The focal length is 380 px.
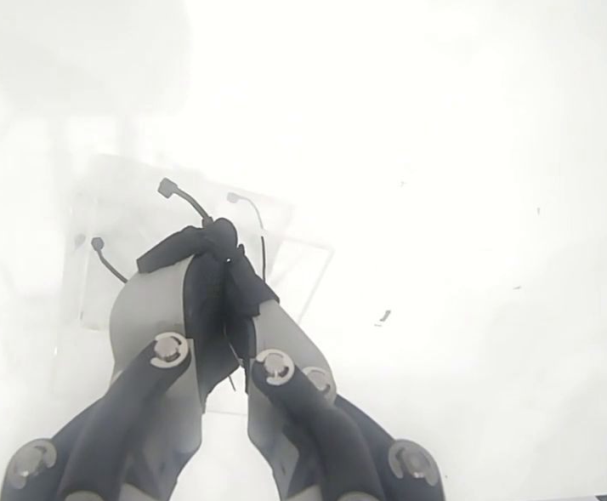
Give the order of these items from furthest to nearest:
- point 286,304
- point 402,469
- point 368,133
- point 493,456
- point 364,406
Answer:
1. point 493,456
2. point 364,406
3. point 286,304
4. point 368,133
5. point 402,469

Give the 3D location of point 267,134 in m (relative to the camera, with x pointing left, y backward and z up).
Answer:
(0.017, -0.159, 0.047)

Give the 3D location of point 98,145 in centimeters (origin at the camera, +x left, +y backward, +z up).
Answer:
(8.2, -13.9, 4.2)

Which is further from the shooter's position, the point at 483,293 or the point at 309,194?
the point at 483,293

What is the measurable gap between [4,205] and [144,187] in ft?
0.19

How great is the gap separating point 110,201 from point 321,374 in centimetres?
11.6

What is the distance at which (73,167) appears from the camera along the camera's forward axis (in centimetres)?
13.9

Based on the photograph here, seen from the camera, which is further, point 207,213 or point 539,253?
point 539,253

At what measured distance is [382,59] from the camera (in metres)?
0.16

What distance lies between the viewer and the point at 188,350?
0.09 metres

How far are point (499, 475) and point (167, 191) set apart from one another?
36.0cm

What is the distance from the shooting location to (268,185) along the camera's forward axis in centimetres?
16.9

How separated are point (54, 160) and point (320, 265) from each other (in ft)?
0.43

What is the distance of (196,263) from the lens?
0.12 m

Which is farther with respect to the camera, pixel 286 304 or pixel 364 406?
pixel 364 406

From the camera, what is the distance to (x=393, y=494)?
0.234 feet

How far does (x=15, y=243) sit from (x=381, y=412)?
242mm

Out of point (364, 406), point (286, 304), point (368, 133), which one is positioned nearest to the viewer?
point (368, 133)

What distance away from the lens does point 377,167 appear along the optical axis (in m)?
0.18

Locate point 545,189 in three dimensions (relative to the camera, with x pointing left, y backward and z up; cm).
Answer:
(-11.3, -21.5, 2.9)

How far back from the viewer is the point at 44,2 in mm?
115

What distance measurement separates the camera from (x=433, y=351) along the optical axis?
0.25 meters
